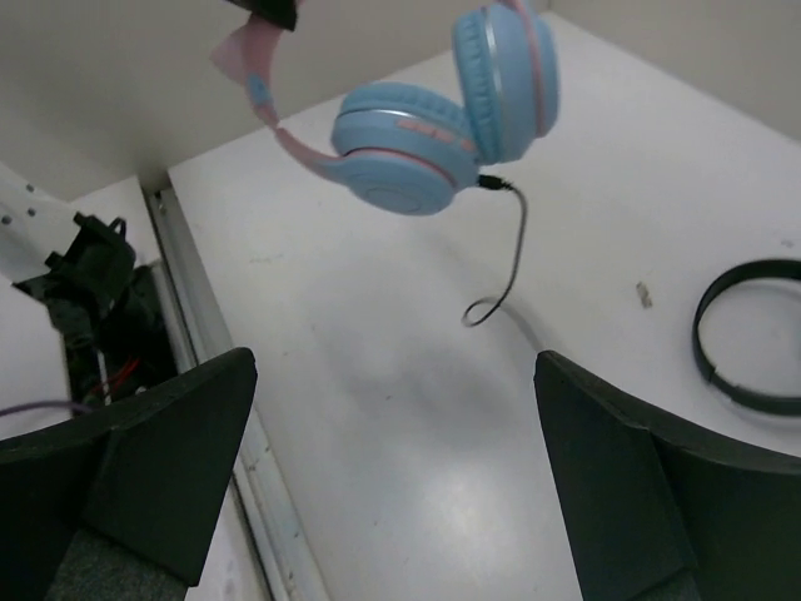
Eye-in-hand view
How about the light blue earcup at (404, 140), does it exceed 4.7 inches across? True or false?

false

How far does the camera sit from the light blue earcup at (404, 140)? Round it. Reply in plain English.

The distance from the camera to the light blue earcup at (404, 140) is 26 centimetres.

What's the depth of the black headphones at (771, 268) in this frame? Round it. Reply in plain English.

In this image, the depth of the black headphones at (771, 268) is roughly 46 centimetres.

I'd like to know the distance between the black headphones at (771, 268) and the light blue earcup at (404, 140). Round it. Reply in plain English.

The black headphones at (771, 268) and the light blue earcup at (404, 140) are 40 centimetres apart.

